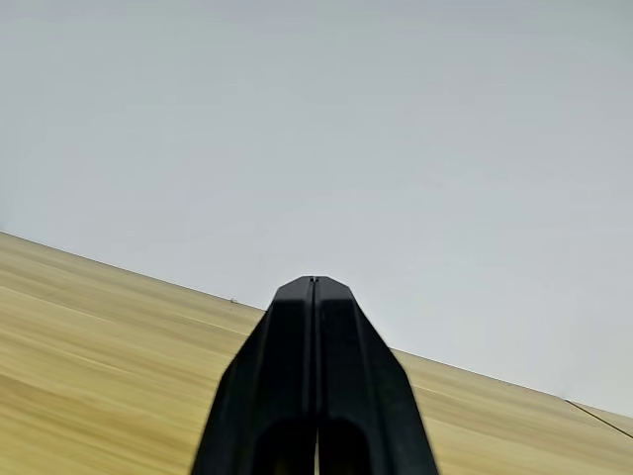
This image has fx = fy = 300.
Question: Compare the depth of the spot at pixel (39, 346) and the spot at pixel (541, 361); which is closer to the camera?
Answer: the spot at pixel (39, 346)

Question: Between the spot at pixel (155, 403) and the spot at pixel (321, 51), which is further from where the shot was taken?
Answer: the spot at pixel (321, 51)

Question: The spot at pixel (123, 205) is less than 300 millimetres from camera, true? Write 1 for yes and 0 for no.
Answer: 0

Question: Depth of the spot at pixel (490, 141) from the viewer? (Unit: mm) No need to be exact. Don't use digits.
Answer: six hundred eleven millimetres

Question: From the camera, how far is the spot at pixel (536, 377)? (Unit: mm) No need to be exact. Don't use digits.
Answer: six hundred eighteen millimetres

